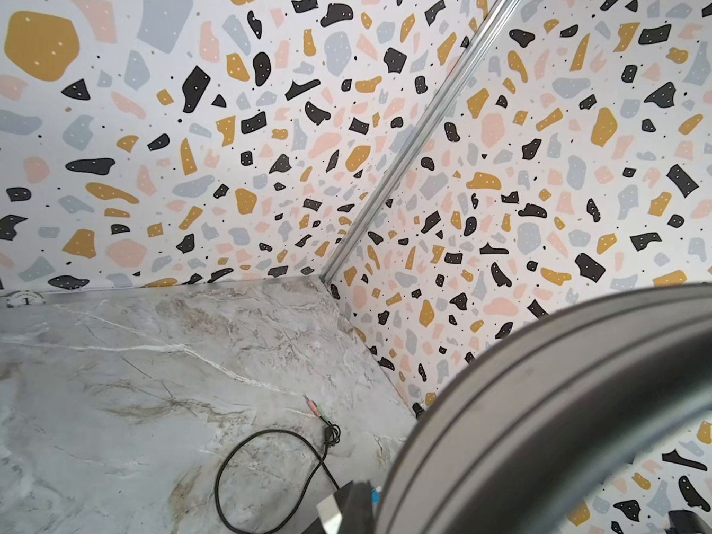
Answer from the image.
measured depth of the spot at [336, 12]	0.562 m
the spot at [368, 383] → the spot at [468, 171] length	0.502 m
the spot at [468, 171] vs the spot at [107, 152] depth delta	0.286 m
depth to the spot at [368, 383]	0.807 m
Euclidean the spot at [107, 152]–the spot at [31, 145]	0.071 m
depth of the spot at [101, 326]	0.579 m
